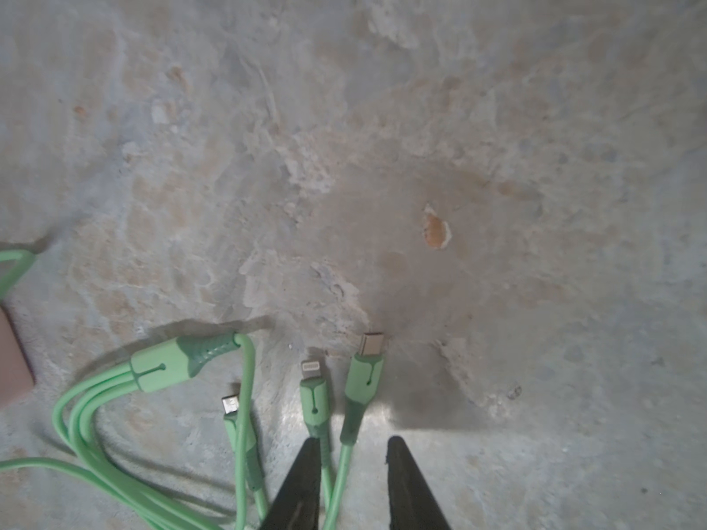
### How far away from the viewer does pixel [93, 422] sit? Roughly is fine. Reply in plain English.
Along the camera's viewing axis, pixel [93, 422] is 13 cm out.

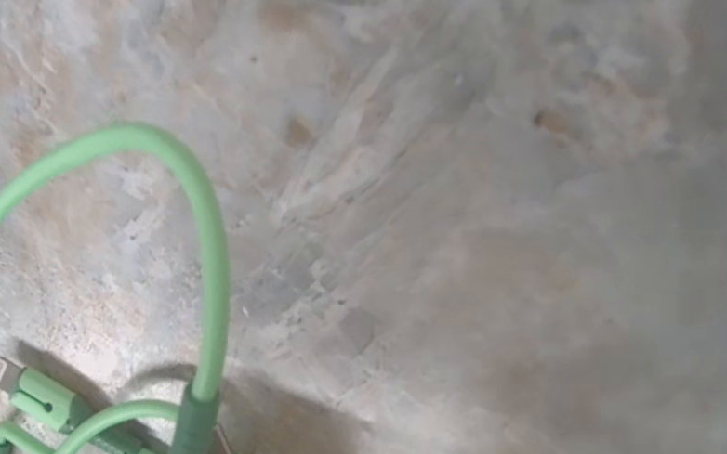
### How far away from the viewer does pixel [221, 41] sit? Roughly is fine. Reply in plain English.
Along the camera's viewing axis, pixel [221, 41] is 11 cm out.

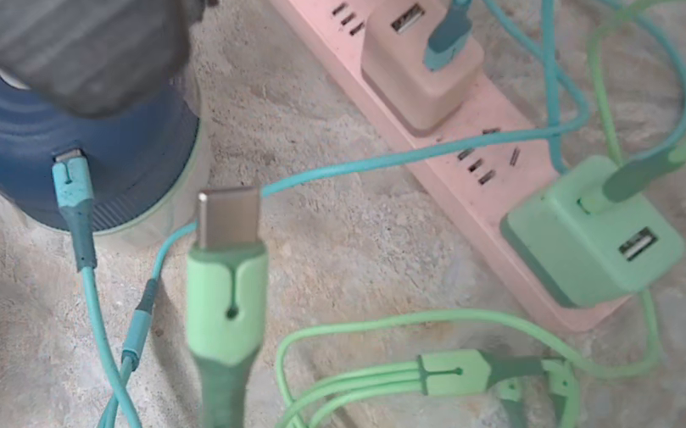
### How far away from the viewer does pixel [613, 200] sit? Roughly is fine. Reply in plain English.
Along the camera's viewing axis, pixel [613, 200] is 20 cm out.

